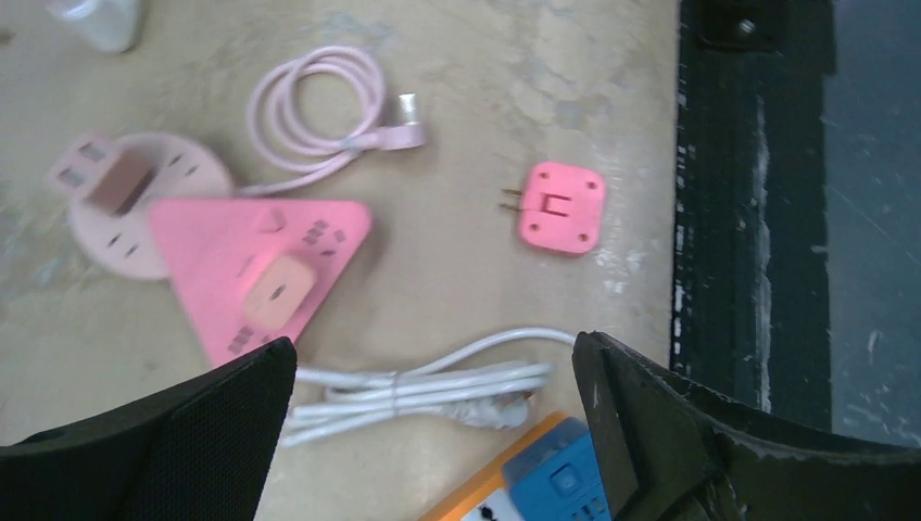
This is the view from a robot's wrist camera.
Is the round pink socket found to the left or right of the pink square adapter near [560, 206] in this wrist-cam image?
Left.

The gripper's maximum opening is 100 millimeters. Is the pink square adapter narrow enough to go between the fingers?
Yes.

